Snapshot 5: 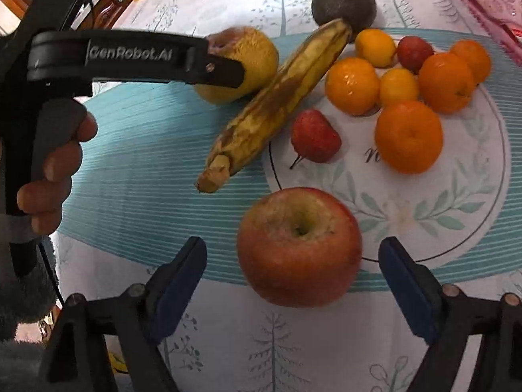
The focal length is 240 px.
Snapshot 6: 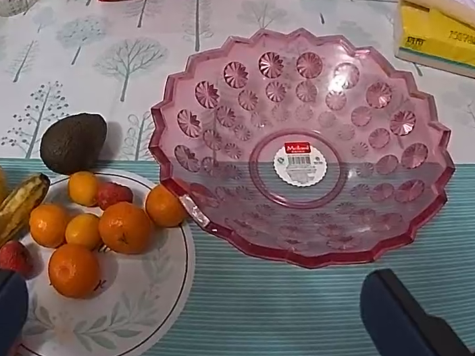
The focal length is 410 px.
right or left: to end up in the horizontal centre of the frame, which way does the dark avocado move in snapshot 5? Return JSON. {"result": "left"}
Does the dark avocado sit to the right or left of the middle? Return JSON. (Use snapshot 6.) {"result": "left"}
